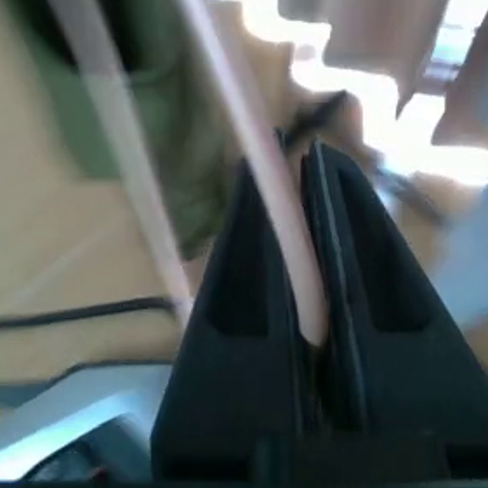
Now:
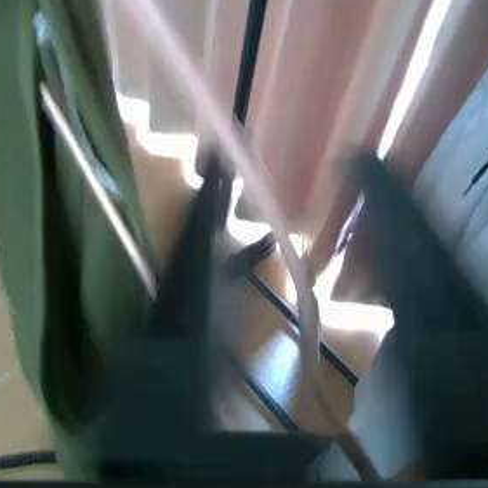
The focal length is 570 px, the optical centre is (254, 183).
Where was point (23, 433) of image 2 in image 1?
[130, 284]
